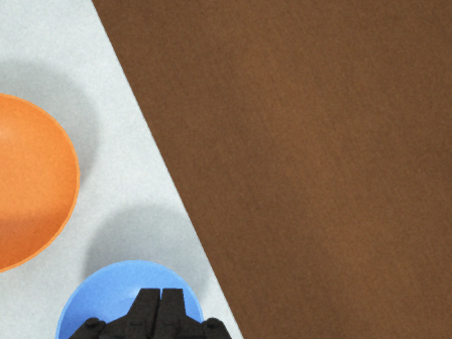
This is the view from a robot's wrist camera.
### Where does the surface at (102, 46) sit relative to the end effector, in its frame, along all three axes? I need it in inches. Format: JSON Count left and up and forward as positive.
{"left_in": 4.0, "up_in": 7.1, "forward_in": 12.7}

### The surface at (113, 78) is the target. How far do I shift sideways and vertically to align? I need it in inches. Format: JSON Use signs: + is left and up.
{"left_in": 3.4, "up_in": 5.5}

